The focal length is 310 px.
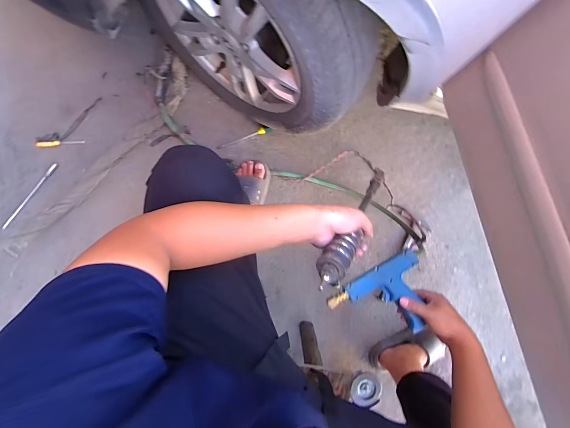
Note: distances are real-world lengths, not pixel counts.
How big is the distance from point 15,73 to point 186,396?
106.2 cm

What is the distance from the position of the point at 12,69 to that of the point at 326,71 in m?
0.89

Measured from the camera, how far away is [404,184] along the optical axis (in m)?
1.04

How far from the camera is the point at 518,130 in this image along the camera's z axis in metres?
0.52

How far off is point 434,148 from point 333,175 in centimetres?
37.9

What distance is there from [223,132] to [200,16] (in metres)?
0.36

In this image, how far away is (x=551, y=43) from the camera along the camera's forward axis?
46.3 centimetres

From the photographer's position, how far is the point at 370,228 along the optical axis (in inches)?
19.86

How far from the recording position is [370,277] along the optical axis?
0.65 metres

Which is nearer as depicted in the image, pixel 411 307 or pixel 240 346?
pixel 240 346

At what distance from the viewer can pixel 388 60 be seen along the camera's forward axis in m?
0.81

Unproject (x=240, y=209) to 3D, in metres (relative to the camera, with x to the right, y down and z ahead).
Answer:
(-0.062, -0.006, 0.426)

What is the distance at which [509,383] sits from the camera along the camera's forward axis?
1016mm

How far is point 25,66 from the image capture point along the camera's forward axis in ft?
2.84

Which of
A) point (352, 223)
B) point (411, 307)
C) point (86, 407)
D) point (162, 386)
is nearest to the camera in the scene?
point (86, 407)

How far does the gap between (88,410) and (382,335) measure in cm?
96.1

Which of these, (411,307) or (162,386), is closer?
(162,386)

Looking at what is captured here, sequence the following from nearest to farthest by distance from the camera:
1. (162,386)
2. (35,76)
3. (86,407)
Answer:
(86,407) < (162,386) < (35,76)

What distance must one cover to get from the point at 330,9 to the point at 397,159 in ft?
2.16

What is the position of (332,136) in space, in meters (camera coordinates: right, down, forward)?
(0.160, -0.259, 1.027)

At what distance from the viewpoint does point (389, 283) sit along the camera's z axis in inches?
25.02

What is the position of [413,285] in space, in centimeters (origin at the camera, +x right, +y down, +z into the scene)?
(42.9, 23.8, 101.7)
